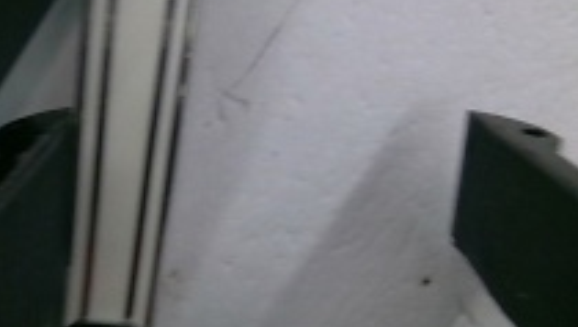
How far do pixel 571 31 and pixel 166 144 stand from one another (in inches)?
3.14

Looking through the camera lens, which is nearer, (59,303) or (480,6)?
(59,303)

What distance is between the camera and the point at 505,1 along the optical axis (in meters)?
0.117

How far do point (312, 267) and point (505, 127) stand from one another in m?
0.040

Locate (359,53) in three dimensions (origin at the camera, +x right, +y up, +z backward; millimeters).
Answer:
(12, 20, -111)

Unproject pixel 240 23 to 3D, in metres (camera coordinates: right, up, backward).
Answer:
(-0.009, 0.026, -0.107)

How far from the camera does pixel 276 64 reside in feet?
0.354

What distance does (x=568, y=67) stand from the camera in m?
0.118

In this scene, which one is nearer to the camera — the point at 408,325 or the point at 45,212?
the point at 45,212

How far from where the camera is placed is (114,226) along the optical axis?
0.088 m

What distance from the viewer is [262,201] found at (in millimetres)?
106

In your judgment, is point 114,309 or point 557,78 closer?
point 114,309

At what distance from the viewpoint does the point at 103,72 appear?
0.090 m

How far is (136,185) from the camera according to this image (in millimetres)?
90

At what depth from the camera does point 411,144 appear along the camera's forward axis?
11.2cm

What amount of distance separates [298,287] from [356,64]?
0.041 metres

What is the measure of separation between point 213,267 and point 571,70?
3.00 inches

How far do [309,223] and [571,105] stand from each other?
0.054 m

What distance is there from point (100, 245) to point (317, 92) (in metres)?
0.047

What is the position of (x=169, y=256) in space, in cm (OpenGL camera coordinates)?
(-2.1, -1.6, -10.2)

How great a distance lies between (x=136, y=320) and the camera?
94 millimetres
